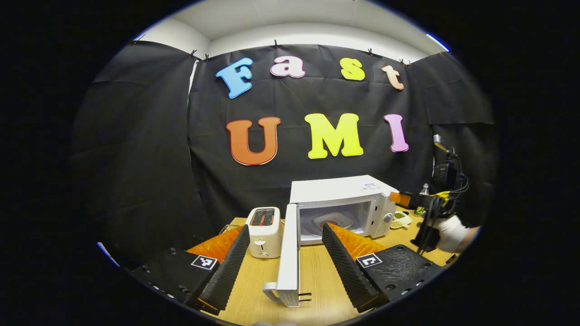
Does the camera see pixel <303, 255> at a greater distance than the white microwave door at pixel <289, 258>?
Yes.
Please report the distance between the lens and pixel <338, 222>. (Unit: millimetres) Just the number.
547
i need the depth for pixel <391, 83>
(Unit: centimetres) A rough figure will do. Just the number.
68
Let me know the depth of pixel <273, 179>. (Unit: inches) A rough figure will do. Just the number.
30
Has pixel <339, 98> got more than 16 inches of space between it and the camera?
Yes.
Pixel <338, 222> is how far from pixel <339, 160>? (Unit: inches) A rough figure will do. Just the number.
15
